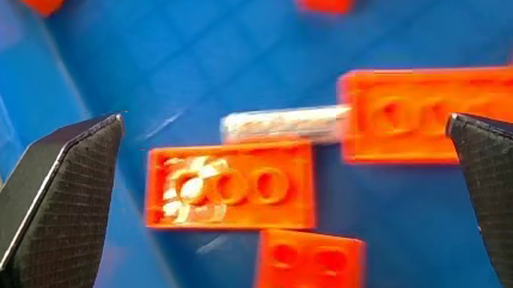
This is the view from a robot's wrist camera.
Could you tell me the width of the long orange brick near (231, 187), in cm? 3.0
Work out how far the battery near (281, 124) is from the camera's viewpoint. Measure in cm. 17.1
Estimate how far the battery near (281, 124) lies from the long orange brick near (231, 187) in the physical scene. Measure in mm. 29
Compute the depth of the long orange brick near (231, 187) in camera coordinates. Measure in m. 0.171
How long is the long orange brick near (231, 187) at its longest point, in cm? 6.1
